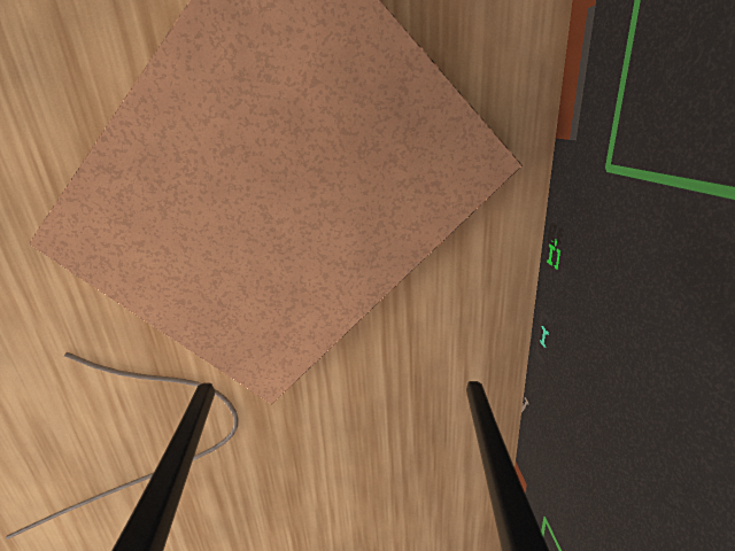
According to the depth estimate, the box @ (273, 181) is 0.213 m from the camera.
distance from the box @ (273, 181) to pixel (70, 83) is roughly 0.122 m
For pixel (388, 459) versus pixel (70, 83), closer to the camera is pixel (70, 83).
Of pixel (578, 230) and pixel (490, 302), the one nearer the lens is pixel (578, 230).
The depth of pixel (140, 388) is 0.288 m.
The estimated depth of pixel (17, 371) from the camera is 0.278 m.
